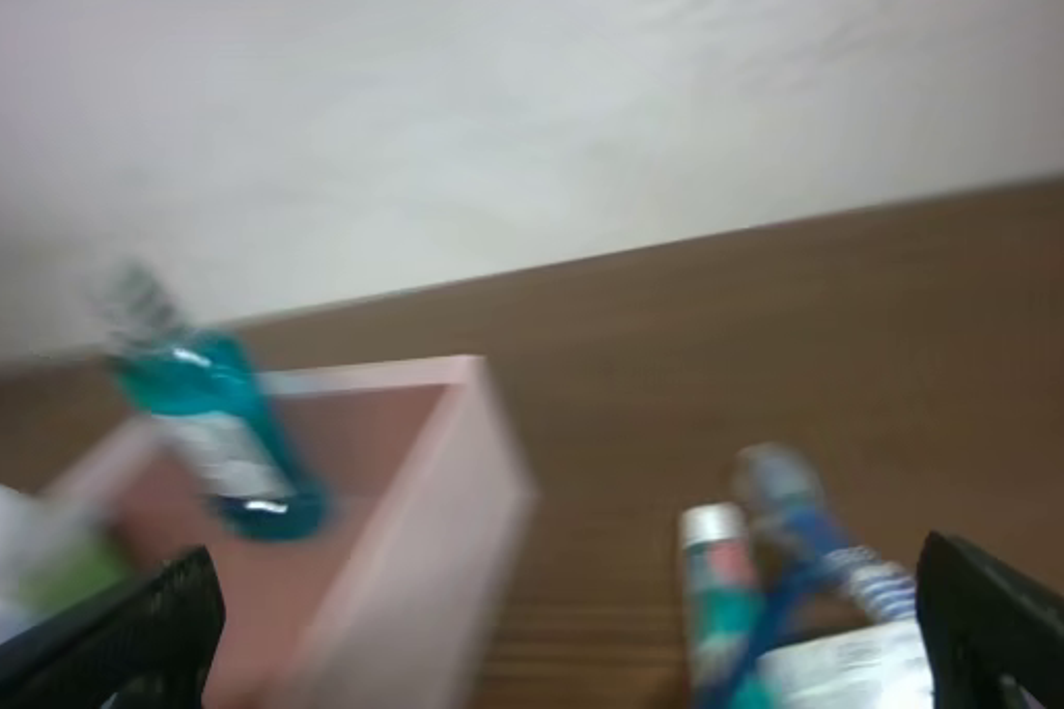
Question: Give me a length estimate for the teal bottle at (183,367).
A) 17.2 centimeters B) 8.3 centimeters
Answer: A

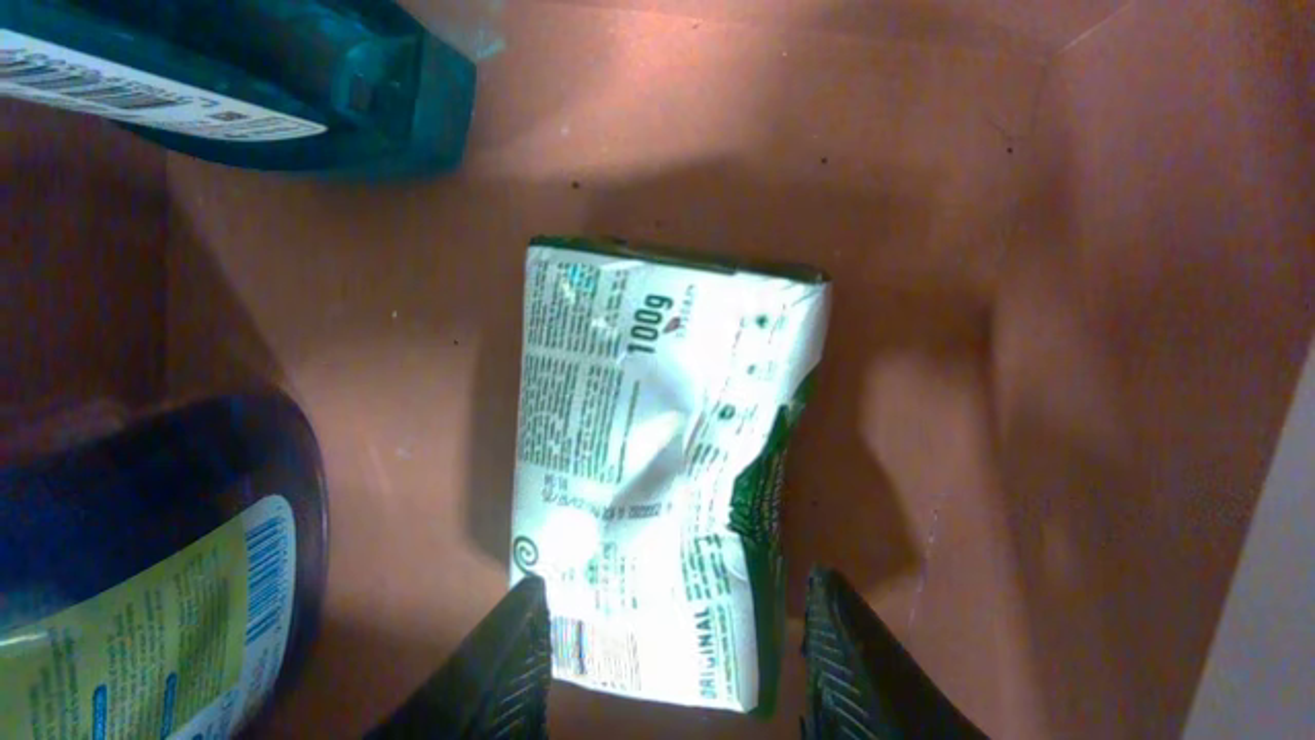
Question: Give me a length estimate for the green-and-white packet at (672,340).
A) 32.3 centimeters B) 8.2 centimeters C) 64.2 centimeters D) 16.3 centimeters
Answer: B

